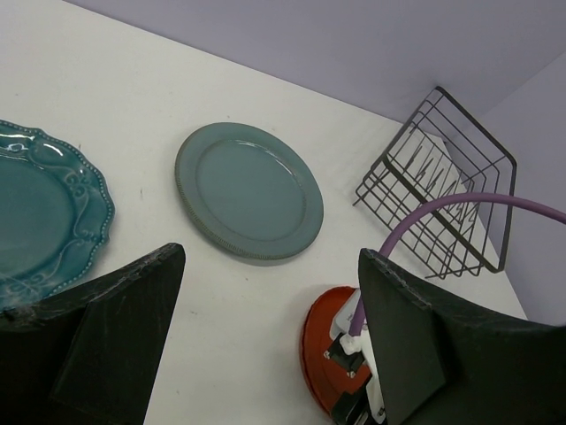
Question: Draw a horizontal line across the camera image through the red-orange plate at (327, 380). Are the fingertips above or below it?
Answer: above

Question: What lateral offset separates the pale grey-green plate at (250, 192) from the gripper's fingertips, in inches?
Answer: left by 1.6 inches

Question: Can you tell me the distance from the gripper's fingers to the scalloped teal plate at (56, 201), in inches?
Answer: 11.7 inches

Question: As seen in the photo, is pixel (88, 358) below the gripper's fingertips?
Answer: yes

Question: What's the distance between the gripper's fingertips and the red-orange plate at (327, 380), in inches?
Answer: 12.2 inches

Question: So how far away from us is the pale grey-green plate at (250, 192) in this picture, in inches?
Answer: 18.8 inches

